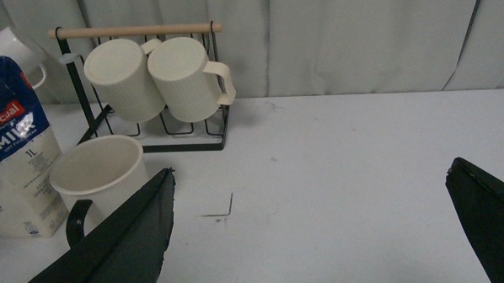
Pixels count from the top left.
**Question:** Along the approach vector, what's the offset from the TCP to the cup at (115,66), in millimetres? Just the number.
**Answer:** 297

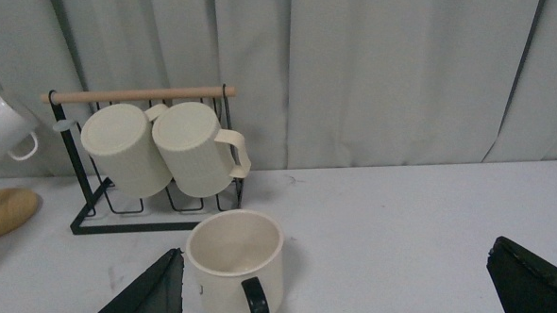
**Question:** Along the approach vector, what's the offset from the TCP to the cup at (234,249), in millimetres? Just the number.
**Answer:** 245

